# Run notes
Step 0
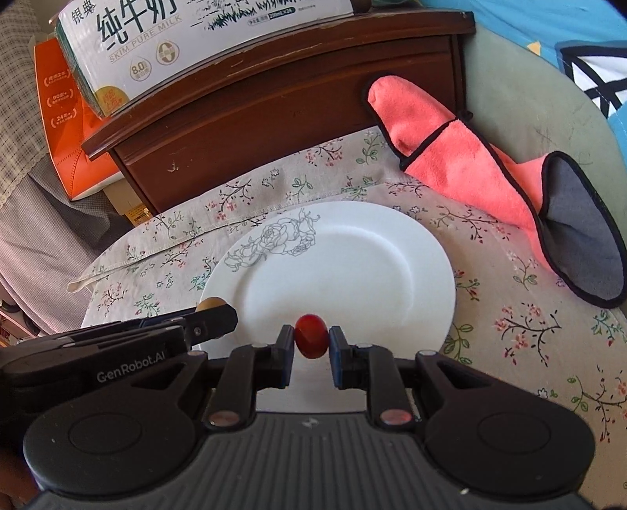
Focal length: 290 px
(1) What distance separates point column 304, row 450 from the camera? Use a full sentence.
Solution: Seen from the camera, point column 304, row 450 lies at a depth of 4.7 cm.
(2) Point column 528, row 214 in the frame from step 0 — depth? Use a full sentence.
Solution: Seen from the camera, point column 528, row 214 in the frame from step 0 lies at a depth of 18.9 cm.
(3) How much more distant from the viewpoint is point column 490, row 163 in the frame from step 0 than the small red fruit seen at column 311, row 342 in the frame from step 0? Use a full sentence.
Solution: Behind the small red fruit seen at column 311, row 342 in the frame from step 0, at a greater camera distance, sits point column 490, row 163 in the frame from step 0, by 9.8 cm.
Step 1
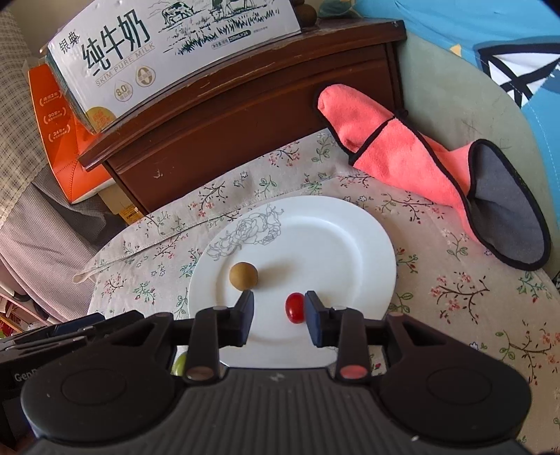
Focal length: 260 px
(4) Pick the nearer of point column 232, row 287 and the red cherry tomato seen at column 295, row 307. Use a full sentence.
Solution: Looking at point column 232, row 287 and the red cherry tomato seen at column 295, row 307, the camera sits closer to the red cherry tomato seen at column 295, row 307.
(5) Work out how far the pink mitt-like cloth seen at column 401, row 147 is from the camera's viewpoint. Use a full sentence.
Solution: The pink mitt-like cloth seen at column 401, row 147 appears at a camera distance of 27.6 cm.
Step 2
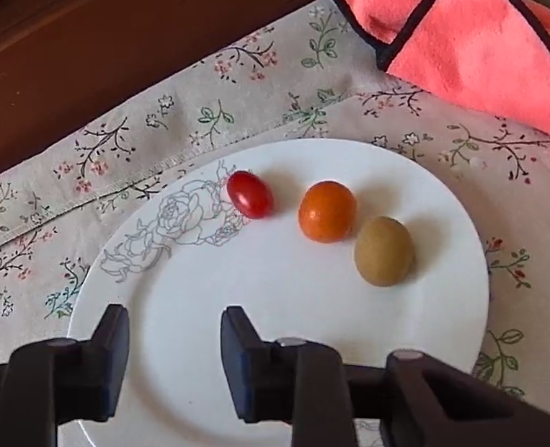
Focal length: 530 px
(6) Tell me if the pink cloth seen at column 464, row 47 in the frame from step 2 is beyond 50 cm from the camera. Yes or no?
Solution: No.
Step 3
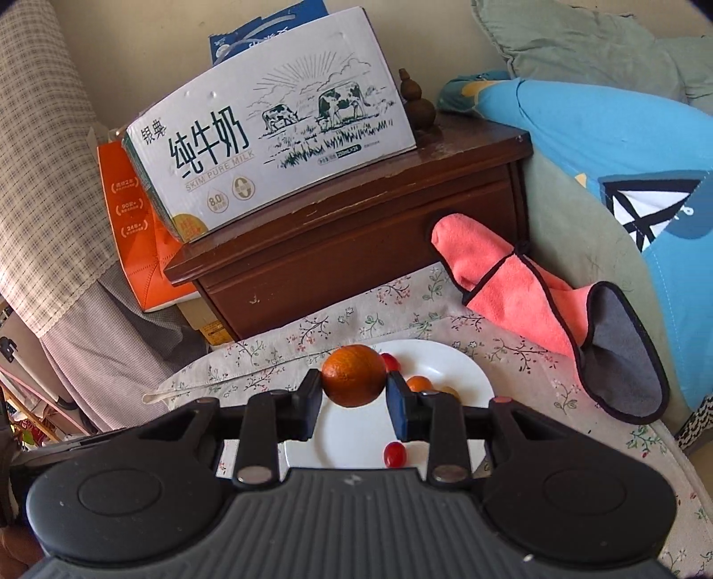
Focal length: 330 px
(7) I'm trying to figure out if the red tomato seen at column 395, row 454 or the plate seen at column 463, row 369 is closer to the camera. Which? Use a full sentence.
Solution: Between the red tomato seen at column 395, row 454 and the plate seen at column 463, row 369, the one more in the foreground is the red tomato.
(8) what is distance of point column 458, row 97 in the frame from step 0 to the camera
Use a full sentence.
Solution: The distance from the camera to point column 458, row 97 in the frame from step 0 is 29.7 cm.
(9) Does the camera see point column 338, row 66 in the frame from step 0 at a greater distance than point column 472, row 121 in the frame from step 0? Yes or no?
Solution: No.
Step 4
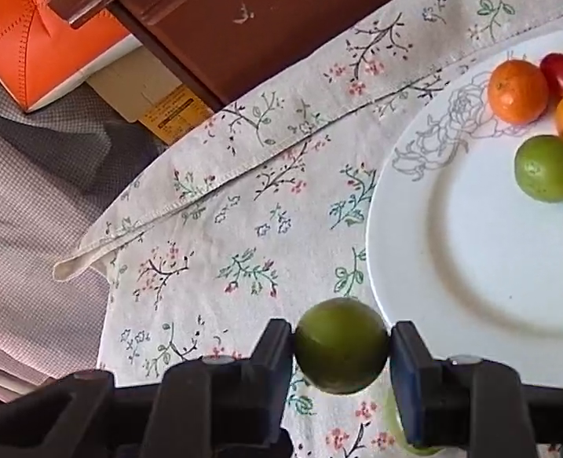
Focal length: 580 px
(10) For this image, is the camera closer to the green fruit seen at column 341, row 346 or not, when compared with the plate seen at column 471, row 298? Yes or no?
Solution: Yes.
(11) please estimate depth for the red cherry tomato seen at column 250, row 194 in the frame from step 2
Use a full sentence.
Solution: In camera coordinates, the red cherry tomato seen at column 250, row 194 in the frame from step 2 has a depth of 27.8 cm.
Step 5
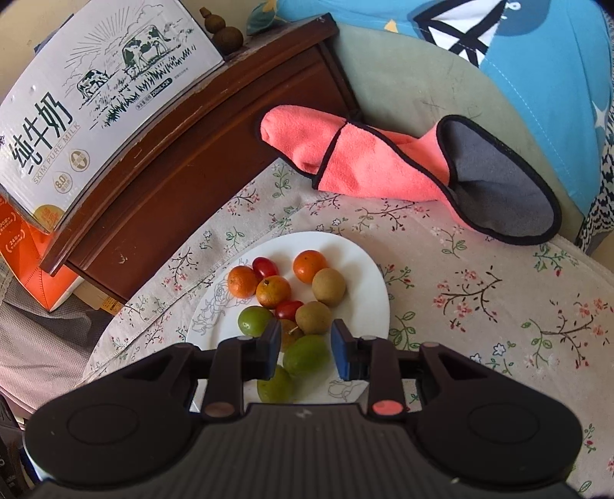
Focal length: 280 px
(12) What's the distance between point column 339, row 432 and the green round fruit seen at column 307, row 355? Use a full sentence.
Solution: As the crow flies, point column 339, row 432 to the green round fruit seen at column 307, row 355 is 14.2 cm.
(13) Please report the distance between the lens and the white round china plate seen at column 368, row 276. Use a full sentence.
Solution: As far as I can tell, the white round china plate seen at column 368, row 276 is 22.6 cm from the camera.
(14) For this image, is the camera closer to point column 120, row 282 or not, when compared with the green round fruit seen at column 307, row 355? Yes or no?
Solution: No.
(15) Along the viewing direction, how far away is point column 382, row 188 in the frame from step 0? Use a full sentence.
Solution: The range from the camera to point column 382, row 188 in the frame from step 0 is 30.7 cm.
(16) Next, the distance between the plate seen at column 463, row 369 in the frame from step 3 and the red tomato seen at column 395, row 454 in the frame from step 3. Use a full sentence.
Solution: The actual distance between the plate seen at column 463, row 369 in the frame from step 3 and the red tomato seen at column 395, row 454 in the frame from step 3 is close to 11.1 cm.
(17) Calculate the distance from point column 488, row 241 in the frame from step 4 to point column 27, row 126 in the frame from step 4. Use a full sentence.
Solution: A string stretched from point column 488, row 241 in the frame from step 4 to point column 27, row 126 in the frame from step 4 would measure 47.4 cm.
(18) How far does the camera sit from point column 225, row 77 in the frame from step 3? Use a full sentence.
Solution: Point column 225, row 77 in the frame from step 3 is at a depth of 31.7 cm.
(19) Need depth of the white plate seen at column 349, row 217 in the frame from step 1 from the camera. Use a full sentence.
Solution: The white plate seen at column 349, row 217 in the frame from step 1 appears at a camera distance of 26.3 cm.
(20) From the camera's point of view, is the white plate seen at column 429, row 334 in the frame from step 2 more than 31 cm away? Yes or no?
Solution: No.
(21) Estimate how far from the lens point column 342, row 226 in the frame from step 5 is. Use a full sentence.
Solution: The range from the camera to point column 342, row 226 in the frame from step 5 is 29.0 cm.
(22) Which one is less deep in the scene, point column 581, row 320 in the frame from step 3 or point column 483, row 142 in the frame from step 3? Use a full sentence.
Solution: Of point column 581, row 320 in the frame from step 3 and point column 483, row 142 in the frame from step 3, nearest the camera position is point column 581, row 320 in the frame from step 3.
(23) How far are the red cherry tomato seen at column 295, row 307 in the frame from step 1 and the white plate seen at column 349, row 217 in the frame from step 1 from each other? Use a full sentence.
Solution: Taking depth into account, the red cherry tomato seen at column 295, row 307 in the frame from step 1 and the white plate seen at column 349, row 217 in the frame from step 1 are 11.4 cm apart.
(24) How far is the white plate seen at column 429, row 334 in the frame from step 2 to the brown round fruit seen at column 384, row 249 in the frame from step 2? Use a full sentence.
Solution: The 3D distance between the white plate seen at column 429, row 334 in the frame from step 2 and the brown round fruit seen at column 384, row 249 in the frame from step 2 comes to 4.1 cm.
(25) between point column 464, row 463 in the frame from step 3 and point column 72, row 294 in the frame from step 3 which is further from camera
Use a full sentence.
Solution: From the camera's viewpoint, the farther of point column 464, row 463 in the frame from step 3 and point column 72, row 294 in the frame from step 3 is point column 72, row 294 in the frame from step 3.
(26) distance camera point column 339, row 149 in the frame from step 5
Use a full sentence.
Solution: The distance from the camera to point column 339, row 149 in the frame from step 5 is 29.8 cm.
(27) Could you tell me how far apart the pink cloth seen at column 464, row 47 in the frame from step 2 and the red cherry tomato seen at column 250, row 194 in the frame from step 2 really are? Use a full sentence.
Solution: In the real scene, the pink cloth seen at column 464, row 47 in the frame from step 2 and the red cherry tomato seen at column 250, row 194 in the frame from step 2 are separated by 16.1 cm, point to point.
